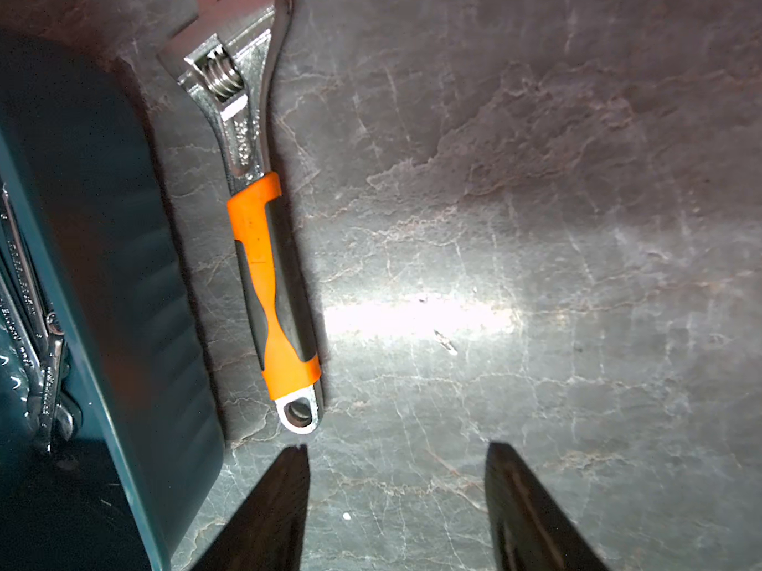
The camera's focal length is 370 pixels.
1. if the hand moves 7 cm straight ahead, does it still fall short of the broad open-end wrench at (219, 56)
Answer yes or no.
Yes.
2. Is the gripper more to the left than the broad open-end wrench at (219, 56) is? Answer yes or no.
No.
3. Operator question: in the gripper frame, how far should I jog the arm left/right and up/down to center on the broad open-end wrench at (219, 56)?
6.6 cm to the left, 8.8 cm up.
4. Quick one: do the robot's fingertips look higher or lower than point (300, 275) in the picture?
Lower.
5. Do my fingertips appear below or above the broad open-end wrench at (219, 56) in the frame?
Below.
